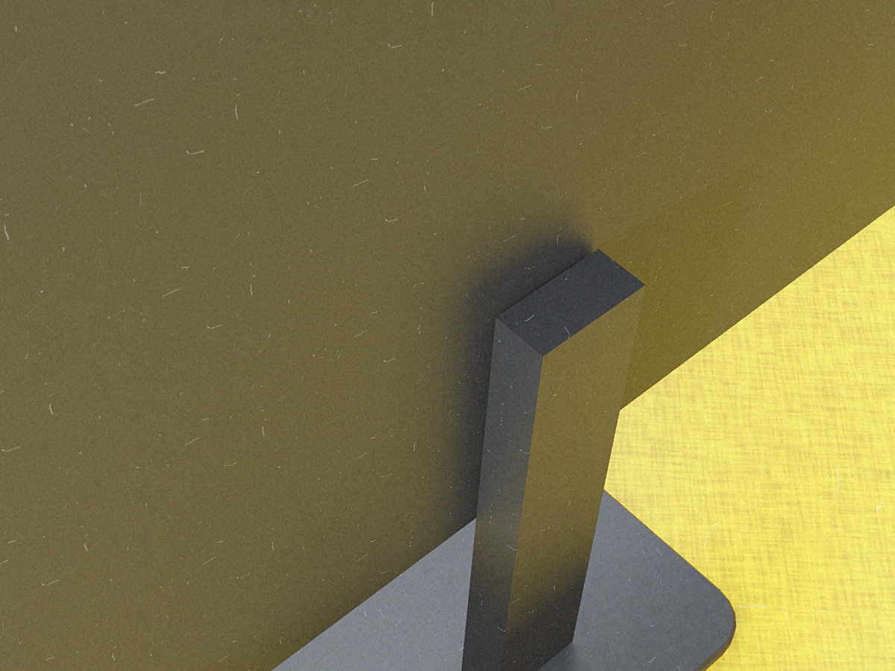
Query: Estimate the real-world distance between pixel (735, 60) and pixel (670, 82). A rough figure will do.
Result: 40 mm.
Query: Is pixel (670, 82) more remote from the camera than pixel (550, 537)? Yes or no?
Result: No.
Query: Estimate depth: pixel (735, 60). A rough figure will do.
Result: 579 mm.
